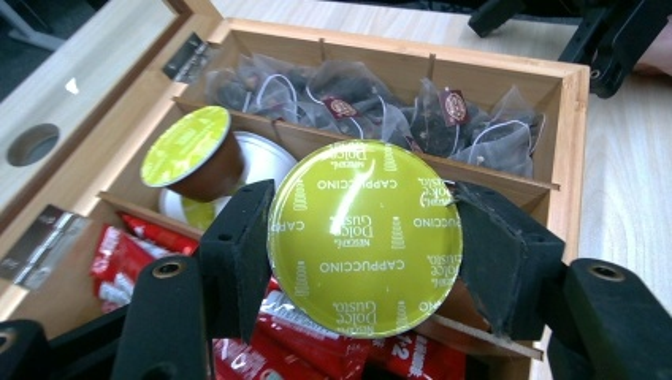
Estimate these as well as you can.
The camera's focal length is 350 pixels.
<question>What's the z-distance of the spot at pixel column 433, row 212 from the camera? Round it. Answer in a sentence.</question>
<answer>The camera sees the spot at pixel column 433, row 212 at a depth of 8 centimetres.</answer>
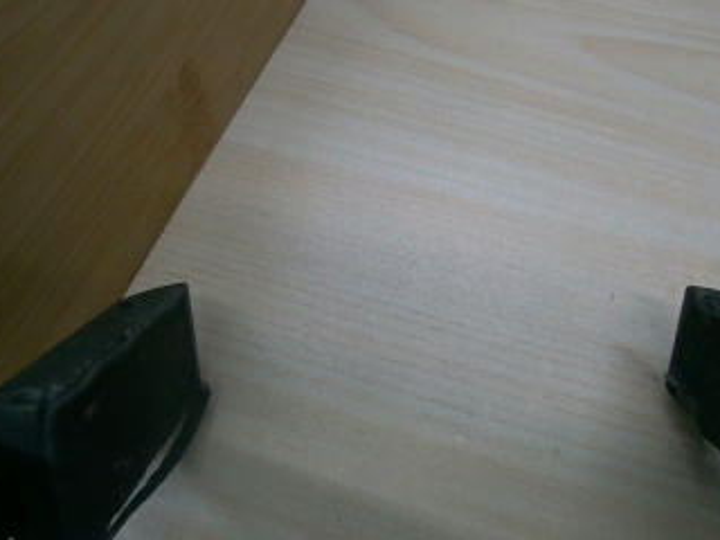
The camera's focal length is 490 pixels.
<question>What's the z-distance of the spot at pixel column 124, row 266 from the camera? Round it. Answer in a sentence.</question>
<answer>The camera sees the spot at pixel column 124, row 266 at a depth of 10 centimetres.</answer>
